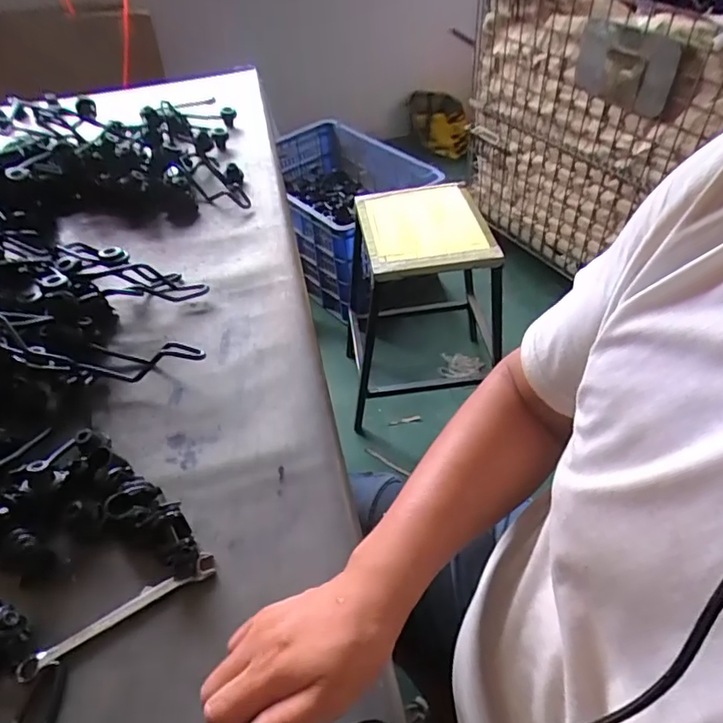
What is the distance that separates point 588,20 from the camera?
1.239 meters

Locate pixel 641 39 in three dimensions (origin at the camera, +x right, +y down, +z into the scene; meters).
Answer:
(0.581, -0.665, 1.151)

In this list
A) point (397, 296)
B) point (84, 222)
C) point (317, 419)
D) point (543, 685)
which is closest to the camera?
point (543, 685)

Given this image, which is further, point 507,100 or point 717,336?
point 507,100

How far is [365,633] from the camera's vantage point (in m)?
0.336

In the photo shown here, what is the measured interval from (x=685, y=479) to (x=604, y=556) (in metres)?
0.069

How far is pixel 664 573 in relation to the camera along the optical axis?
0.833ft

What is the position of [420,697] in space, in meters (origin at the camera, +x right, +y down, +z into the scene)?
(0.090, 0.515, 0.816)

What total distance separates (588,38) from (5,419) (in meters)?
1.353

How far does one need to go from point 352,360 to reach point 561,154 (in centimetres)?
81.6

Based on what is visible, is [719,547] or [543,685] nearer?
[719,547]

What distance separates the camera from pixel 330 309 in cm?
178.1

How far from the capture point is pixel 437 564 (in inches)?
15.09

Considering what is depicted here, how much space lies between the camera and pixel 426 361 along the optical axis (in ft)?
5.486

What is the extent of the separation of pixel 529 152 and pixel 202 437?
137.5 cm

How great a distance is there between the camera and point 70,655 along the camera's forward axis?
0.435 metres

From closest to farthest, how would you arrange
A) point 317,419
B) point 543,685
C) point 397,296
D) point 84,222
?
point 543,685, point 317,419, point 84,222, point 397,296

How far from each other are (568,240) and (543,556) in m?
1.410

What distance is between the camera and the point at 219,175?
92.8 centimetres

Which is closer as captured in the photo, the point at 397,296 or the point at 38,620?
the point at 38,620

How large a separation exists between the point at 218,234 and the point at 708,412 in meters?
0.745

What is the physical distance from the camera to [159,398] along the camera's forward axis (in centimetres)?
63.2

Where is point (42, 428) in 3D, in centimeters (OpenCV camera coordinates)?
(-34.8, 7.3, 59.5)
